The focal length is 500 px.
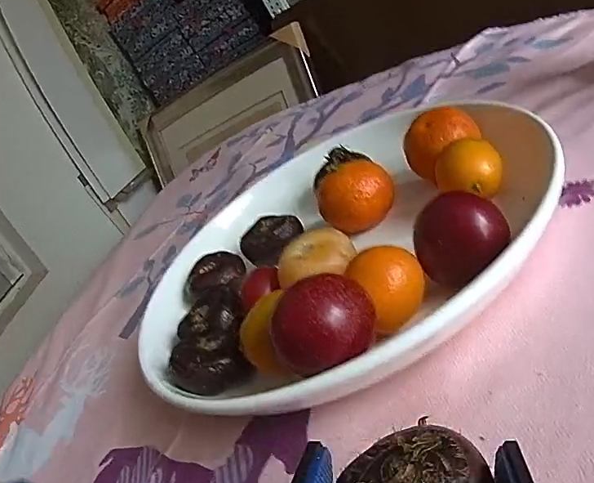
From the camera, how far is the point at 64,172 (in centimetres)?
142.8

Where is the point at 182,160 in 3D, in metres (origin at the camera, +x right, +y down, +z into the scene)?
(-0.364, -0.257, 1.544)

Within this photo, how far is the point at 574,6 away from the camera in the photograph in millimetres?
892

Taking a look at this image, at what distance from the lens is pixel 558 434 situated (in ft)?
0.44

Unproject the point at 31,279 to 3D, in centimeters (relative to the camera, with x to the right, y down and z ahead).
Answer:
(-79.5, 7.6, 134.3)

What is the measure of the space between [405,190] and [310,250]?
0.332ft

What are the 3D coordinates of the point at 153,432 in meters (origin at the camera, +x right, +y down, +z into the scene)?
(-0.087, 0.105, 0.269)

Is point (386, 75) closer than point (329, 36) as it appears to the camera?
Yes

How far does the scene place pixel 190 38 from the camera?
1.48m

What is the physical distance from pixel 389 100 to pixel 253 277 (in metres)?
0.31

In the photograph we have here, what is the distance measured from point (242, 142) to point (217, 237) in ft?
1.15

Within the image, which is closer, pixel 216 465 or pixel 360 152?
pixel 216 465

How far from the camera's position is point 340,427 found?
0.19 metres

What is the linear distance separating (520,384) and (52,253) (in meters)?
1.45

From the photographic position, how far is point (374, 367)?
16.1 centimetres

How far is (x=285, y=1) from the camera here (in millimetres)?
1257

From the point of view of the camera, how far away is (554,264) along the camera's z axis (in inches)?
7.67

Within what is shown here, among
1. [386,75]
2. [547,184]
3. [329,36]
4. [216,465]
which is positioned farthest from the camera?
[329,36]

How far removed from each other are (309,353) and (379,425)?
4.5cm

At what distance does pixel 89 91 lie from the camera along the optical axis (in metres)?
1.51

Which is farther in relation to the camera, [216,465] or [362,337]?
[216,465]

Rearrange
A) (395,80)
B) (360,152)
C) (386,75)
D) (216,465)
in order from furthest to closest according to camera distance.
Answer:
(386,75) > (395,80) > (360,152) > (216,465)

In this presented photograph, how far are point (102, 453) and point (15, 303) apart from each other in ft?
3.92
